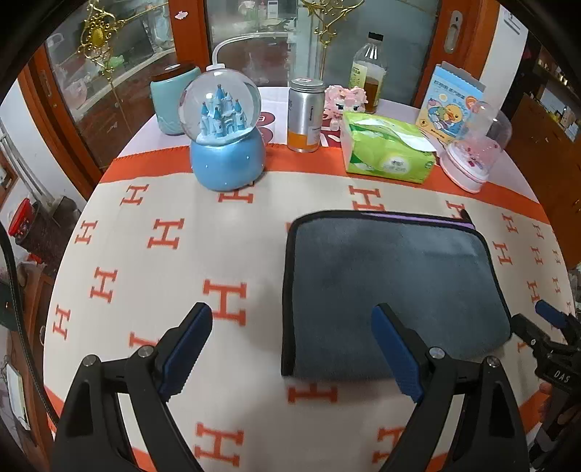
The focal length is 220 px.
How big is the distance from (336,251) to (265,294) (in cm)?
8.7

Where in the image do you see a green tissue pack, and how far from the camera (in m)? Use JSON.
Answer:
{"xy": [389, 149], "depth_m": 0.263}

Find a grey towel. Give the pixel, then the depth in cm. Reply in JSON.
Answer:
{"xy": [396, 291], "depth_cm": 21.1}

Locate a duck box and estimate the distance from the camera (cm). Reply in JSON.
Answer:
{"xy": [450, 105], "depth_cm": 32.2}

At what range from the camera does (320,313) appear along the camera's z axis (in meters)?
0.194

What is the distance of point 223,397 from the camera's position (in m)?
0.167

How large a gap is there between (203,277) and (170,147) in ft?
0.902

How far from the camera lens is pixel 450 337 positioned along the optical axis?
0.580ft

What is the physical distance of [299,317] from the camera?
18.9cm

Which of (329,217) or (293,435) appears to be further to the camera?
(329,217)

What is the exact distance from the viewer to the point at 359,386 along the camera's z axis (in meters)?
0.174

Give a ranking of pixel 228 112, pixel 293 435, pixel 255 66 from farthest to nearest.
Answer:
pixel 255 66 → pixel 228 112 → pixel 293 435

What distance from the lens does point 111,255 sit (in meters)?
0.232

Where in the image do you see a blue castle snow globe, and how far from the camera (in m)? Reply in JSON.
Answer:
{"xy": [225, 142], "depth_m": 0.228}

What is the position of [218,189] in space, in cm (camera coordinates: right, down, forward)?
(-9.2, -7.3, 27.4)

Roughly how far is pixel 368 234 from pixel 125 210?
34.3 cm

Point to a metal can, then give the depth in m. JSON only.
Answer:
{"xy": [307, 116], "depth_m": 0.280}

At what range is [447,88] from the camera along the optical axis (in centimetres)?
29.6

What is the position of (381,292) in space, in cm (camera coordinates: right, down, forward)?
(9.4, 4.7, 21.0)

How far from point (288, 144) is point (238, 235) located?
0.581ft

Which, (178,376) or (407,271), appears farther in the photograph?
(407,271)

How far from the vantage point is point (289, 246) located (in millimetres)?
233
